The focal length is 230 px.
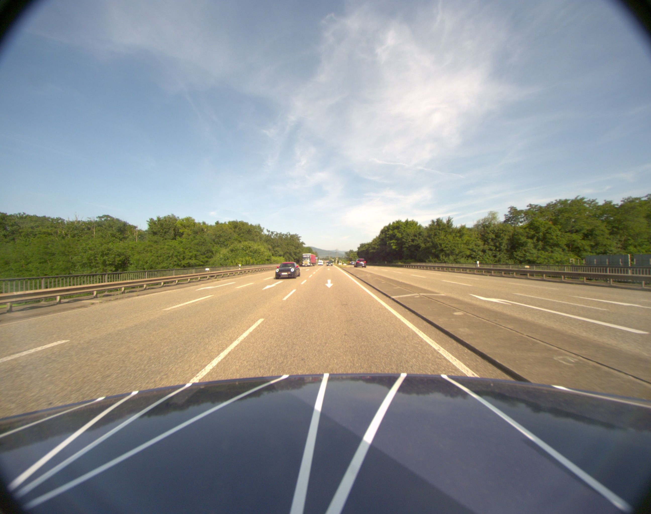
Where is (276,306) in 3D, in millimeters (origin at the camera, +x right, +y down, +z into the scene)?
(-1818, 1695, 8237)

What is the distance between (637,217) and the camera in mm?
38284

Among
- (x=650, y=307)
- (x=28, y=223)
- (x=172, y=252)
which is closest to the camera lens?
(x=650, y=307)

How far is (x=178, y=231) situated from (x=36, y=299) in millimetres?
79457

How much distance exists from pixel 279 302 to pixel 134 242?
68.1 meters

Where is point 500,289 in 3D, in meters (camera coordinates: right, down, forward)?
(8.95, 1.55, 11.80)

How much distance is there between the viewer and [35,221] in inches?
3108

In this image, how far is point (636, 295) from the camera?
1034cm

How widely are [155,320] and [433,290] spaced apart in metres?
11.1

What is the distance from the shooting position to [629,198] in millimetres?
39142

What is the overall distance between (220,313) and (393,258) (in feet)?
215

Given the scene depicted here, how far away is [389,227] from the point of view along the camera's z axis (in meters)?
62.8

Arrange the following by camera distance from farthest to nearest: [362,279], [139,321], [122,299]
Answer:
[362,279]
[122,299]
[139,321]

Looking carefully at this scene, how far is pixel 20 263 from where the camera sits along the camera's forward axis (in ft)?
162

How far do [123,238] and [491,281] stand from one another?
105 metres

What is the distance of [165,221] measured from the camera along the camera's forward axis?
241 feet

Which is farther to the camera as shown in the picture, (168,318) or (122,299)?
(122,299)

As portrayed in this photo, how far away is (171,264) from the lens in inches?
1837

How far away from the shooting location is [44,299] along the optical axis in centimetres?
790

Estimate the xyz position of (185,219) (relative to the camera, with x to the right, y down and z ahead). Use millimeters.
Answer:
(-42229, -11904, 68163)

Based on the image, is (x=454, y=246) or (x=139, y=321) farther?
(x=454, y=246)

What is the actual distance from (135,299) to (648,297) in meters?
23.0
